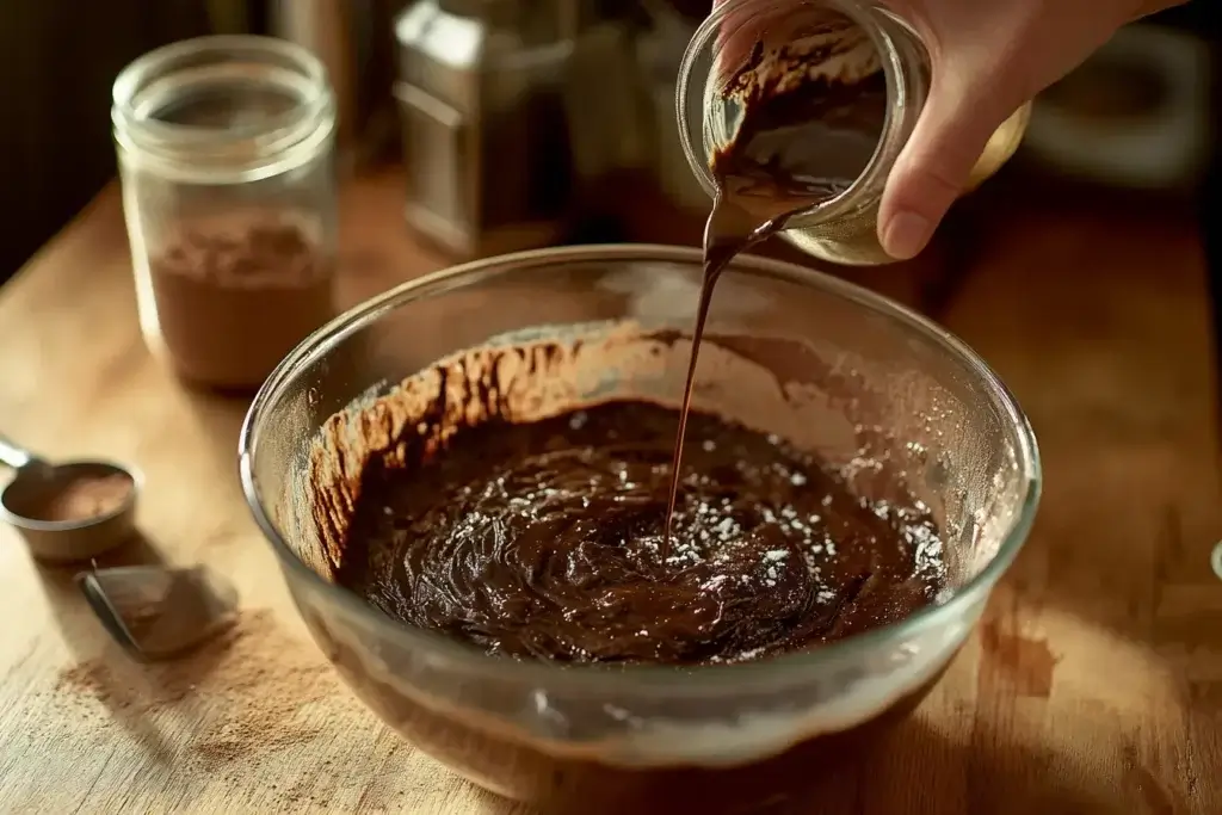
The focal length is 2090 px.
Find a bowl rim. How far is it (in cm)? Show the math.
Position in the image: (642, 671)
Opposite edges: (239, 439), (1032, 512)
Apparent size = √((1032 - 239)² + (512 - 439)²) = 796 px
Actual size ≈ 23.3 cm
Depth = focal length · actual size / apparent size = 2090 · 23.3 / 796 = 61.2 cm
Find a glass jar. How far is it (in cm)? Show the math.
Position in the image: (229, 203)
Opposite edges: (221, 37), (234, 389)
Apparent size = √((234 - 221)² + (389 - 37)²) = 352 px
Actual size ≈ 13.9 cm
Depth = focal length · actual size / apparent size = 2090 · 13.9 / 352 = 82.5 cm
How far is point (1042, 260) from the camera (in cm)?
94.6
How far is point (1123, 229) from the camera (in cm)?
96.6
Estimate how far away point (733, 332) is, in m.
0.78
